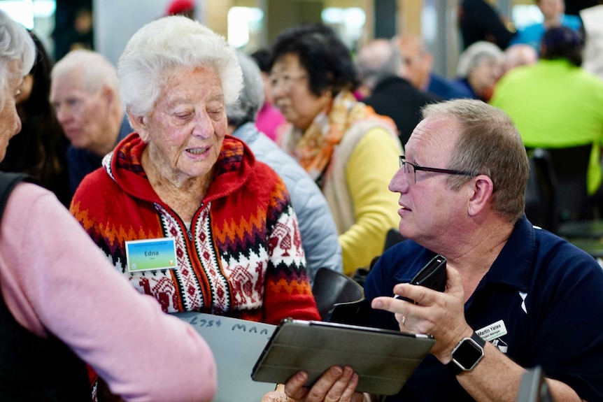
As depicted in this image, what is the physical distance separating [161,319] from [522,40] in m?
8.81

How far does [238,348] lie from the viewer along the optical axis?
2.11 meters

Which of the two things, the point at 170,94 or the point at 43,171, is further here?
the point at 43,171

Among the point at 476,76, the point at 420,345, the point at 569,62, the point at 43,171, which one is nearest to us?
the point at 420,345

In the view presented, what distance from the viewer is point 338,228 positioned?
397 cm

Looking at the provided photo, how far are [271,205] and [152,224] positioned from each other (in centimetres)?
39

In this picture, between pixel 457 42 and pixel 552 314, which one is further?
pixel 457 42

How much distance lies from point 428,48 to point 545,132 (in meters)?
7.24

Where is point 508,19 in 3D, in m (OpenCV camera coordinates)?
(3.65, -3.19, 13.24)

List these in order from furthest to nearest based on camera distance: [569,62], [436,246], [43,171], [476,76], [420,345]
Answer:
[476,76] → [569,62] → [43,171] → [436,246] → [420,345]

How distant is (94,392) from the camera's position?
85.0 inches

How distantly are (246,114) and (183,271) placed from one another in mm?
1247

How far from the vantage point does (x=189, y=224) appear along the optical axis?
2.36 m

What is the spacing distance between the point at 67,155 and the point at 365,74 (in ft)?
11.2

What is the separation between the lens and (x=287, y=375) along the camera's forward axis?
182cm

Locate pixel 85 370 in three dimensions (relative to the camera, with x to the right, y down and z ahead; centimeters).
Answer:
(-45, 36, 158)

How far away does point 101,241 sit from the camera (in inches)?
90.3

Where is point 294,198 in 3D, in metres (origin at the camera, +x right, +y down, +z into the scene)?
(-0.03, -0.01, 3.04)

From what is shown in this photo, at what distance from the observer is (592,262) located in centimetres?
194

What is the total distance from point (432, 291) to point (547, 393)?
42 centimetres

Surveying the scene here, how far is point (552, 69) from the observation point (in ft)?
20.1

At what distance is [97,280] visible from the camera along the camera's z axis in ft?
4.36
